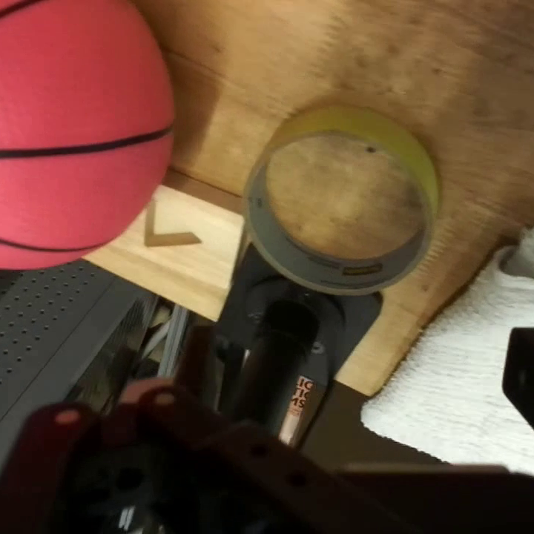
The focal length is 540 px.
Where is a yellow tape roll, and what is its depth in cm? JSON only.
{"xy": [334, 275], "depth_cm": 26.0}
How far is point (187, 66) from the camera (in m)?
0.235
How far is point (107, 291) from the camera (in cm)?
104.3
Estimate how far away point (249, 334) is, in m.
0.307
